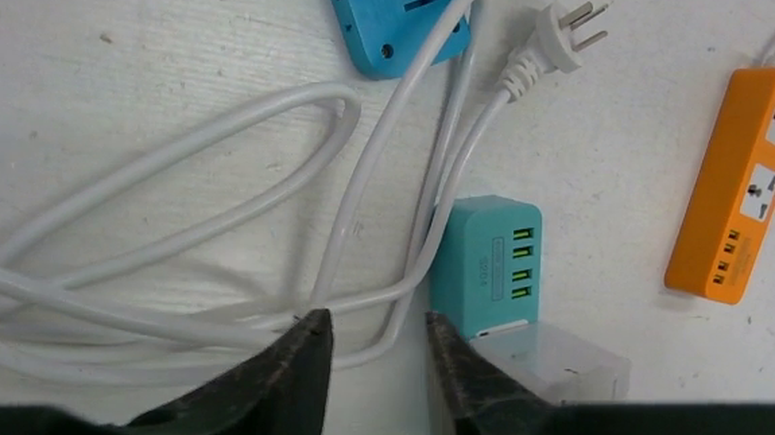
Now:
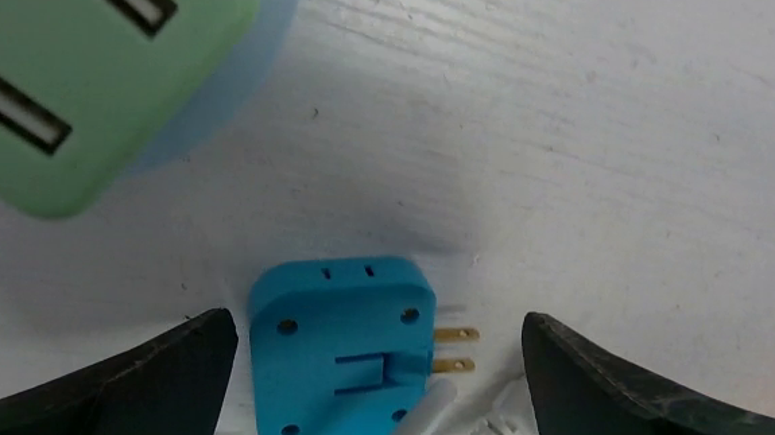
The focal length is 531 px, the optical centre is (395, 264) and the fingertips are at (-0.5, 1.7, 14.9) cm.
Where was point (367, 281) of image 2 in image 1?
out of view
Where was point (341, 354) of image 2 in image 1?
out of view
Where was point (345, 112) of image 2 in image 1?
out of view
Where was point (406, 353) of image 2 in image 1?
out of view
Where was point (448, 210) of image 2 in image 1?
out of view
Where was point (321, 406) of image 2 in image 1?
[399, 22]
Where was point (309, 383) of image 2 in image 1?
[385, 1]
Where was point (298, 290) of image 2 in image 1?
out of view
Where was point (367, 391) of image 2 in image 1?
[425, 4]
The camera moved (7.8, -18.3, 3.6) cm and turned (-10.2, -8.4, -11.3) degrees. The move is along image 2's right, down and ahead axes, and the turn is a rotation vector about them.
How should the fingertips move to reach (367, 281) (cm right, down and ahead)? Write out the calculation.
Match in image 1: out of view, so can't triangulate
Depth by eye ~ 15.3 cm
Right of the camera = (x - centre x) * depth / focal length = (367 - 395) * 15.3 / 531 = -0.8 cm
Down from the camera = (y - centre y) * depth / focal length = (281 - 264) * 15.3 / 531 = 0.5 cm
Offset = (right, down, depth) - fingertips = (-0.8, 0.5, 15.3) - (-0.5, 1.7, 14.9) = (-0.3, -1.2, 0.4) cm
Would the fingertips close on that exact spot? maybe
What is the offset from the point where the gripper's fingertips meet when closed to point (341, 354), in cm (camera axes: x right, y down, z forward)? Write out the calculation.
Match in image 1: out of view, so can't triangulate
Depth by eye ~ 15.8 cm
Right of the camera = (x - centre x) * depth / focal length = (341 - 395) * 15.8 / 531 = -1.6 cm
Down from the camera = (y - centre y) * depth / focal length = (354 - 264) * 15.8 / 531 = 2.7 cm
Offset = (right, down, depth) - fingertips = (-1.6, 2.7, 15.8) - (-0.5, 1.7, 14.9) = (-1.1, 1.0, 0.9) cm
Would the fingertips close on that exact spot? maybe
